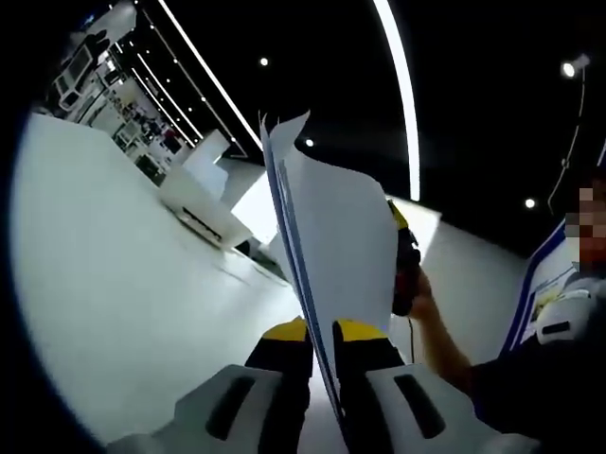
Point (228, 251) and point (323, 392): which one is nearer to the camera? Reply in plain English.
Answer:
It's point (323, 392).
Find the distance between point (206, 167) and the camera. Reply in plain English.
Answer:
Around 0.86 m.
Please tell me whether point (197, 130) or point (261, 200) is farther from the camera. Reply in plain English.
Answer:
My answer is point (197, 130).
